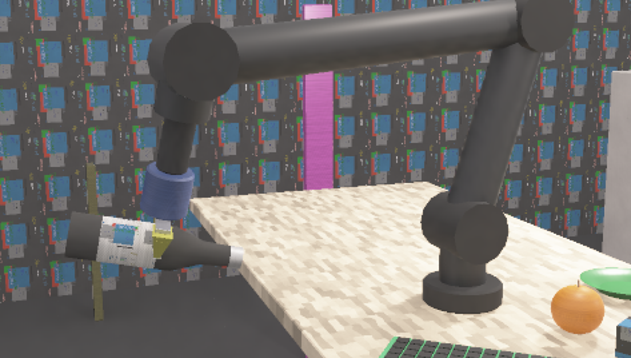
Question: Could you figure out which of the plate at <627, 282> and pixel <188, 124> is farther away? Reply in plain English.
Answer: Of the pair the plate at <627, 282> and pixel <188, 124>, the one farther out is the plate at <627, 282>.

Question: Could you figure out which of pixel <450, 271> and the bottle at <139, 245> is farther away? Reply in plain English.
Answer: Of the pair pixel <450, 271> and the bottle at <139, 245>, the one farther out is pixel <450, 271>.

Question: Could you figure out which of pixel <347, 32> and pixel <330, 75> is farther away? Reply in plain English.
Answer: Of the pair pixel <347, 32> and pixel <330, 75>, the one farther out is pixel <330, 75>.

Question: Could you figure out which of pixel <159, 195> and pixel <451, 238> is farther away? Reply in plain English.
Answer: Of the pair pixel <159, 195> and pixel <451, 238>, the one farther out is pixel <451, 238>.

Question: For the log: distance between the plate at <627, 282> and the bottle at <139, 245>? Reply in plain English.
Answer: A straight line from the plate at <627, 282> to the bottle at <139, 245> would be 2.6 feet long.

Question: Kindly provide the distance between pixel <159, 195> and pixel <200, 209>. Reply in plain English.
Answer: The vector from pixel <159, 195> to pixel <200, 209> has a length of 3.0 feet.

